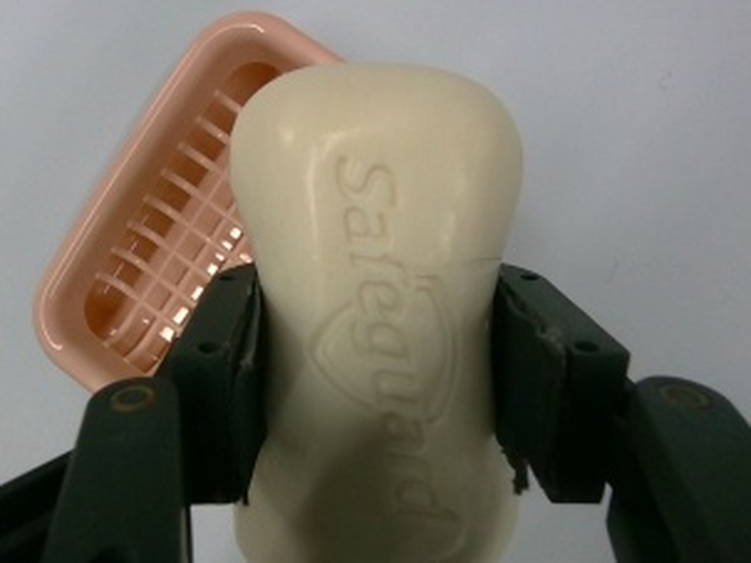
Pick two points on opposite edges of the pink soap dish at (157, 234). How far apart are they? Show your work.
True span ~ 12.3 cm
Opposite edges: (76, 378), (294, 28)
Apparent span = sqrt((294 - 76)**2 + (378 - 28)**2) = 412 px
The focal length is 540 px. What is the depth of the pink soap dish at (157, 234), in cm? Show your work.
Distance from the camera = focal length * true span / apparent span = 540 * 12.3 / 412 = 16.1 cm
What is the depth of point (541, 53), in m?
0.172
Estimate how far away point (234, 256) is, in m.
0.172
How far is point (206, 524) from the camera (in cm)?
19.1
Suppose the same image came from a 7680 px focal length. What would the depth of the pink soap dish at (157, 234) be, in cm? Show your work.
Distance from the camera = focal length * true span / apparent span = 7680 * 12.3 / 412 = 229.3 cm
